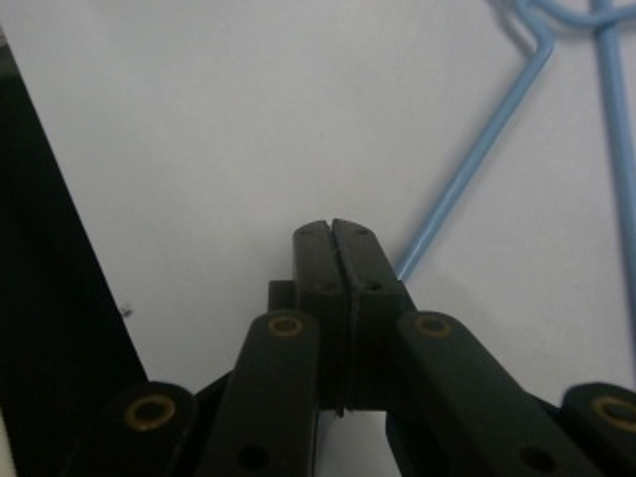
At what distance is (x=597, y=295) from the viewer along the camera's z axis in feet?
0.383

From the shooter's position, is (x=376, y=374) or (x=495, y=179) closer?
(x=376, y=374)

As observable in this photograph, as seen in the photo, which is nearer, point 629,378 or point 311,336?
point 311,336

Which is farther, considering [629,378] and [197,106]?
[197,106]

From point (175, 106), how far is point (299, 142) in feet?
0.141

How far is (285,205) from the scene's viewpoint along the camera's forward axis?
127 millimetres

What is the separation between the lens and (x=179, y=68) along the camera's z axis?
5.57 inches

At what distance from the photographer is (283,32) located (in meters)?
0.144

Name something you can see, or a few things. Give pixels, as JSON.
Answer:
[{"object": "hanger wire", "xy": [468, 169]}]

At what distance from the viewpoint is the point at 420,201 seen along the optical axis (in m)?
0.126

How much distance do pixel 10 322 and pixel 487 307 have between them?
0.603ft

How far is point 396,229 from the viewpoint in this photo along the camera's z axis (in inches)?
4.88

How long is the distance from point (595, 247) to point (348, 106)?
0.080m

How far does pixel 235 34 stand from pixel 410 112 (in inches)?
2.54

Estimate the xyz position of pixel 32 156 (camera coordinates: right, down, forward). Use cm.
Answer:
(-13.5, -3.9, 19.5)

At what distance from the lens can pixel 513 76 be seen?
0.444 ft

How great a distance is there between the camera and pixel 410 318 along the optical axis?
74 mm

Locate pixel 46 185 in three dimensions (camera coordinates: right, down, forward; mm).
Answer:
(-124, -24, 189)
